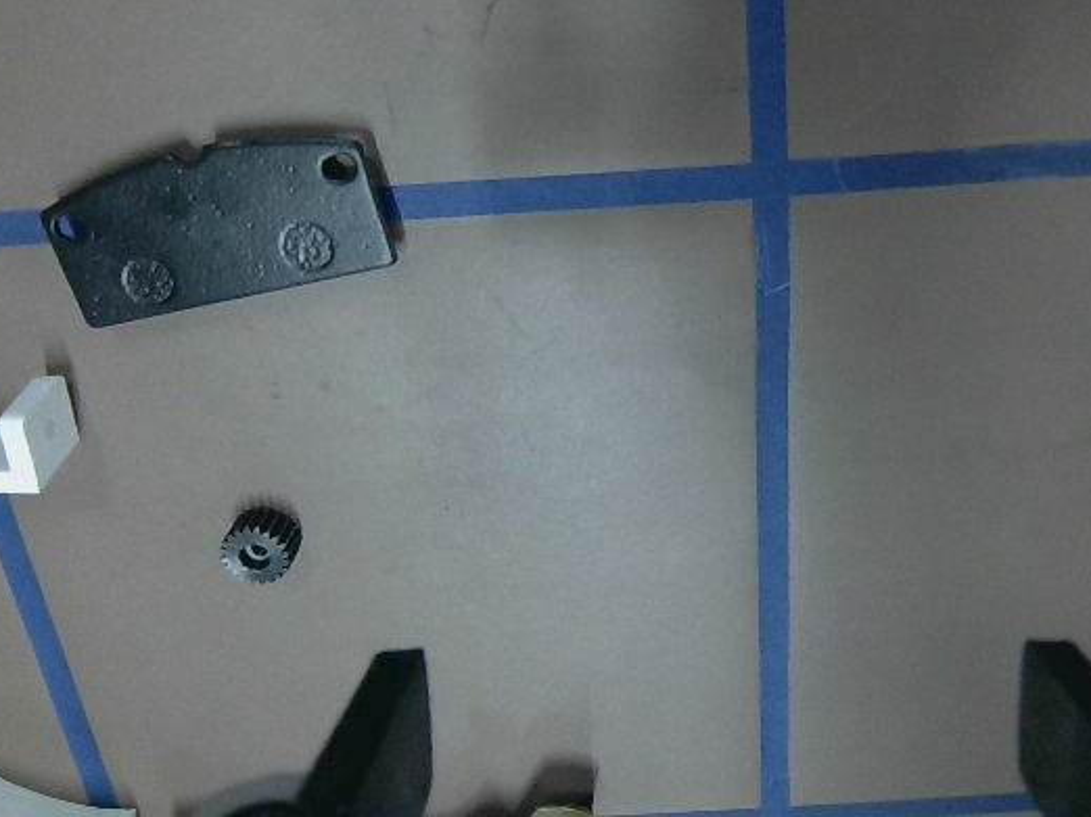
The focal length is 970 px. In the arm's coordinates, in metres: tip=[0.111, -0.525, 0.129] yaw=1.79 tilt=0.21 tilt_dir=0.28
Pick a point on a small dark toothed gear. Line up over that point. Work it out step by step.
Small dark toothed gear: pixel (258, 550)
Going straight down, the gripper lands at: (680, 370)
Gap right in the picture: about -0.133 m
Gap up in the picture: about -0.056 m
Picture right, in the arm's axes = (cos(yaw), sin(yaw)) = (cos(1.79), sin(1.79)) = (-0.217, 0.976)
Picture up, in the arm's axes = (-sin(yaw), cos(yaw)) = (-0.976, -0.217)
Move = gap right * picture right + gap up * picture up = -0.133 * (-0.217, 0.976) + (-0.056) * (-0.976, -0.217) = (0.084, -0.118) m
Target = tip + move = (0.111, -0.525) + (0.084, -0.118) = (0.195, -0.643) m
Length of the move = sqrt(0.084^2 + (-0.118)^2) = 0.145 m
Already lined up (within 0.02 m)? 0.145 >= 0.02, so no
